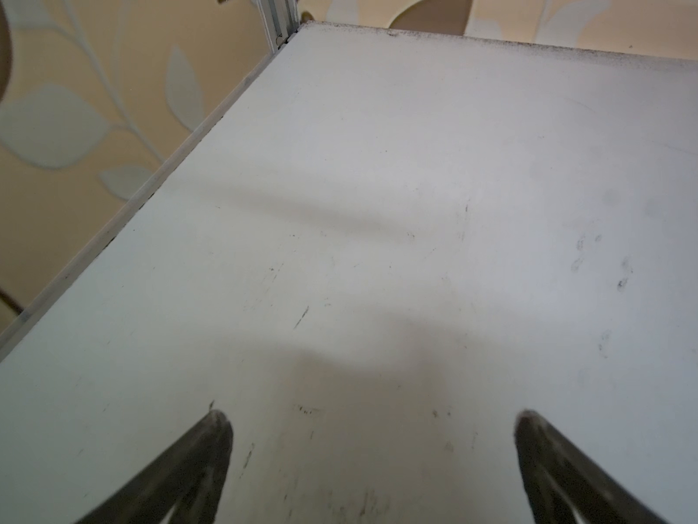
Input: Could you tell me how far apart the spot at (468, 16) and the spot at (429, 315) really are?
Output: Going straight from the spot at (468, 16) to the spot at (429, 315) covers 14.1 in.
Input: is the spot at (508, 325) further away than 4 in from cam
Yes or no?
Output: Yes
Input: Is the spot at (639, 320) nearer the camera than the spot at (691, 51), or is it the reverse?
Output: From the camera's viewpoint, the closer of the spot at (639, 320) and the spot at (691, 51) is the spot at (639, 320).
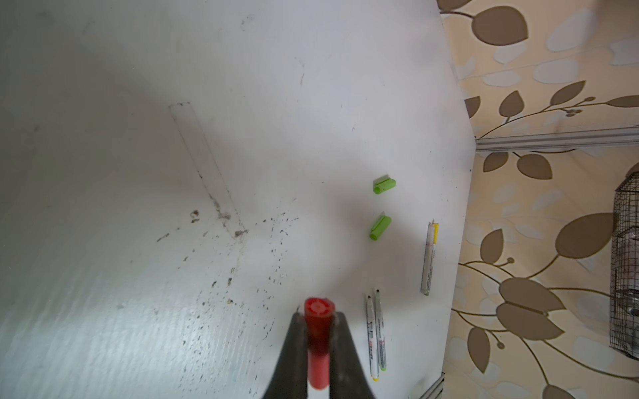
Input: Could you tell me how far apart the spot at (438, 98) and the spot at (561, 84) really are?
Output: Going straight from the spot at (438, 98) to the spot at (561, 84) covers 13.4 in.
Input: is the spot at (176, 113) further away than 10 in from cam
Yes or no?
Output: No
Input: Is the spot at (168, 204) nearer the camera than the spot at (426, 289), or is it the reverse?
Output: From the camera's viewpoint, the closer of the spot at (168, 204) and the spot at (426, 289) is the spot at (168, 204).
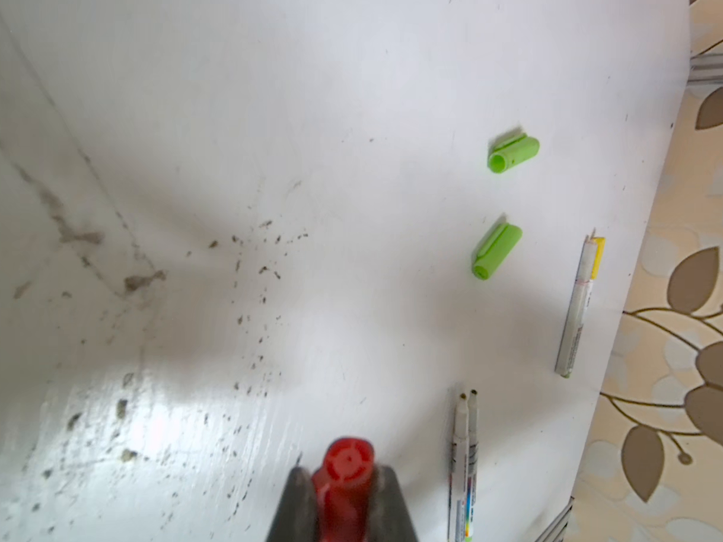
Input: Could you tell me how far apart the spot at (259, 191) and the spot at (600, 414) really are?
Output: Going straight from the spot at (259, 191) to the spot at (600, 414) covers 30.8 in.
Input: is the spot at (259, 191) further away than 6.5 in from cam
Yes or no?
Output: No
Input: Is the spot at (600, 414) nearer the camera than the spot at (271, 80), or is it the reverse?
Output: From the camera's viewpoint, the closer of the spot at (600, 414) and the spot at (271, 80) is the spot at (271, 80).
